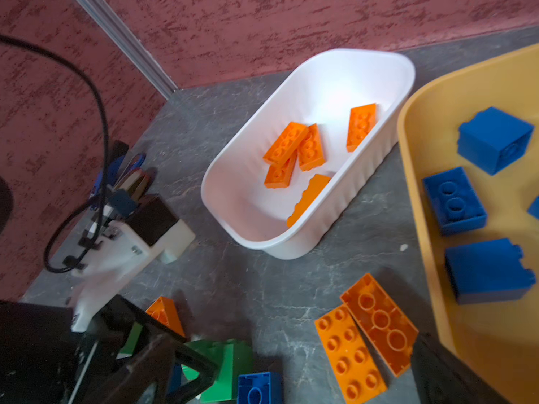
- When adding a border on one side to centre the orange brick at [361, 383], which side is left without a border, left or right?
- left
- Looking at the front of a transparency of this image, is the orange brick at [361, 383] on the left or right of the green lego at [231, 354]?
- right
